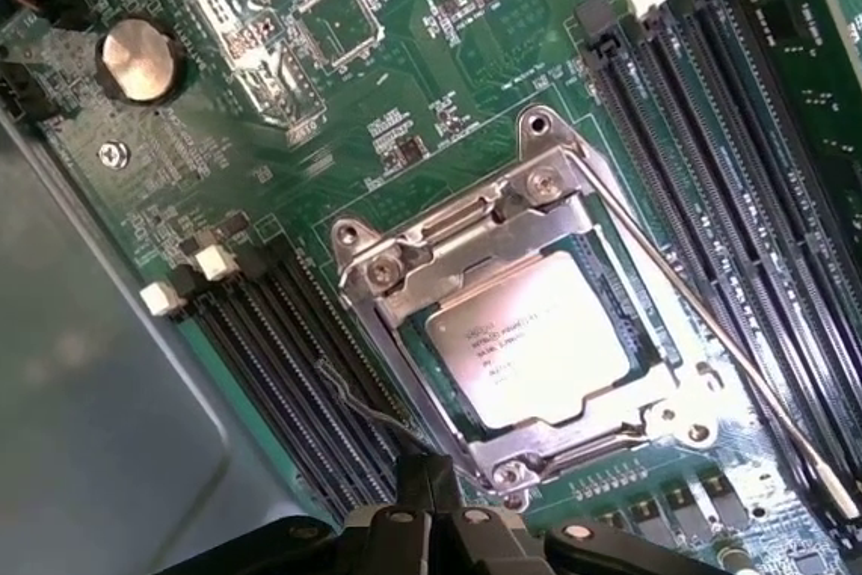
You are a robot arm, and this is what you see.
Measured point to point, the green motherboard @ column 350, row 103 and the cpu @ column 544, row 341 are 8 cm apart.
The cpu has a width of 4 cm.
